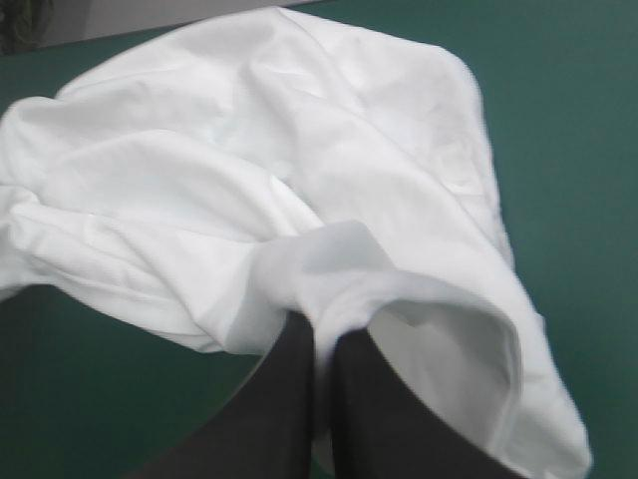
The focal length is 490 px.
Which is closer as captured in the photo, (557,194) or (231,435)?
(231,435)

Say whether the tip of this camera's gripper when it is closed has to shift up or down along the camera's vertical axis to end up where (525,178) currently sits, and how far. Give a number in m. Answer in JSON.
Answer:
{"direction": "up", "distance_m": 0.052}

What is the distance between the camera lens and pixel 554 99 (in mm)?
267

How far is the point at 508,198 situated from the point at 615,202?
0.159ft

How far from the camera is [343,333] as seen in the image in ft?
0.340

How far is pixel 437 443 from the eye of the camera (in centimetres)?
6.7

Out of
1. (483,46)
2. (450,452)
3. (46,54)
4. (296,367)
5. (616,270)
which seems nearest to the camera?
(450,452)

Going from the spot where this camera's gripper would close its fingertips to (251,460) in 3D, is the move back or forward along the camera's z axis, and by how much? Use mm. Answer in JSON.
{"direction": "back", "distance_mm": 60}

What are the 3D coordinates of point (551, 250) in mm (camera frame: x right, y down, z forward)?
(117, 17, 249)

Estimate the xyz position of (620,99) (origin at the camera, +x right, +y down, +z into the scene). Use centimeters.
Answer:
(15.4, -6.0, 25.3)

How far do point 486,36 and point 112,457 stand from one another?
35.9 cm

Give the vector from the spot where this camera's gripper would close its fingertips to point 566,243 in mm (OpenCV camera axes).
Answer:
(122, -18, 125)

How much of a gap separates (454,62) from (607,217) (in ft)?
0.376

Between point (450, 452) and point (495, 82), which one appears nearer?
point (450, 452)

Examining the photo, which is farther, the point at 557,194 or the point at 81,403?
the point at 81,403

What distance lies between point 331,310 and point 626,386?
18.5 cm

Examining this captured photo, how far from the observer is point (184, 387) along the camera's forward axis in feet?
1.042

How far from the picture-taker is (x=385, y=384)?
85 mm

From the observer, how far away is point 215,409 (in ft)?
0.997

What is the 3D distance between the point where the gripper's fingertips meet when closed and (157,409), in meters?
0.246

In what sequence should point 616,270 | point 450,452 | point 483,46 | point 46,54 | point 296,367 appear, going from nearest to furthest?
point 450,452
point 296,367
point 616,270
point 483,46
point 46,54

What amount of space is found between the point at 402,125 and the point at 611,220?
0.379 ft

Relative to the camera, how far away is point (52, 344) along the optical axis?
0.377 metres

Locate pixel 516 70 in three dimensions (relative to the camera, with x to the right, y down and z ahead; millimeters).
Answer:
(113, -83, 282)

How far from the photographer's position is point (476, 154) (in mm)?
267

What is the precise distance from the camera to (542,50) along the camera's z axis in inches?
10.98

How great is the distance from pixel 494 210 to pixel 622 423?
111mm
